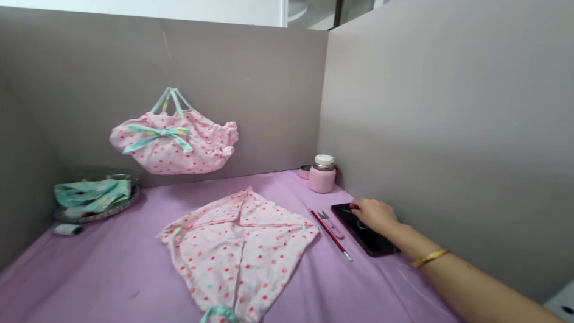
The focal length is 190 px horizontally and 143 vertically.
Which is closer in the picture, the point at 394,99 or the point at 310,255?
the point at 310,255

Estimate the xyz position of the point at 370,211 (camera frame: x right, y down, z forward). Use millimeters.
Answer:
(170, 133, 423)

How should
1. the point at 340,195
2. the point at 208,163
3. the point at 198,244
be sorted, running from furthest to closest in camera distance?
the point at 340,195, the point at 208,163, the point at 198,244

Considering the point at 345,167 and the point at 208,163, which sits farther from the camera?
the point at 345,167

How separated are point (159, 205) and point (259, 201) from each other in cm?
29.1

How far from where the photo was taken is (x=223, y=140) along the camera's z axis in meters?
0.521

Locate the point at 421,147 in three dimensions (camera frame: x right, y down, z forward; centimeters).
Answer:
(33.7, -5.0, 50.2)

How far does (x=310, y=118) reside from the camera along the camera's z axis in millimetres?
662

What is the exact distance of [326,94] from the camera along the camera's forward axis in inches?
24.04

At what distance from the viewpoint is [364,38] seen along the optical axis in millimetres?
462

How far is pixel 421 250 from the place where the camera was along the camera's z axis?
13.14 inches

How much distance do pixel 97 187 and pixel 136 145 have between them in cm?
21.7

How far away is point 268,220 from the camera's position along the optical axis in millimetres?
482

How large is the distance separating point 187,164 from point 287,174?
368mm

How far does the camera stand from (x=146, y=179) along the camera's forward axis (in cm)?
58.6

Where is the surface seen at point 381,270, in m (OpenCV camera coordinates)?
(0.172, 0.263, 0.395)

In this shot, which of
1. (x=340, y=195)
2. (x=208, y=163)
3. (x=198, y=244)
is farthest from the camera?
(x=340, y=195)

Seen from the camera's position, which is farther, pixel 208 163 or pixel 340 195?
pixel 340 195

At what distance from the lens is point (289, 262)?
386 mm

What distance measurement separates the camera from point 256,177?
0.705m

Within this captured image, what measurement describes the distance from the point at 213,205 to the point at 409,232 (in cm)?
44.8

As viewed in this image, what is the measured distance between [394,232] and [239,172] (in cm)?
49.9

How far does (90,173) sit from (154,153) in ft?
1.006
